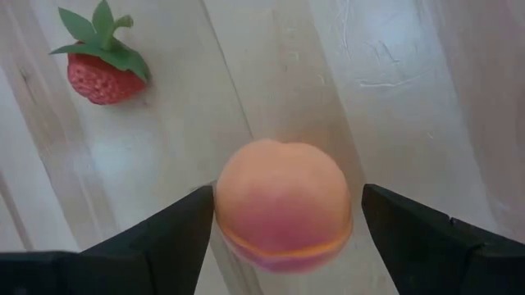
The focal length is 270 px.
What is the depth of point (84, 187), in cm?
15.8
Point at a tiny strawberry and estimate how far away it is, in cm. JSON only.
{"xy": [103, 70], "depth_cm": 11.2}
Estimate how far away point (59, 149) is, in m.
0.158
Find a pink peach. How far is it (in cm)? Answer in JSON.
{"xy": [282, 204], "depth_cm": 8.9}
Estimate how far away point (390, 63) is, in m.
0.111
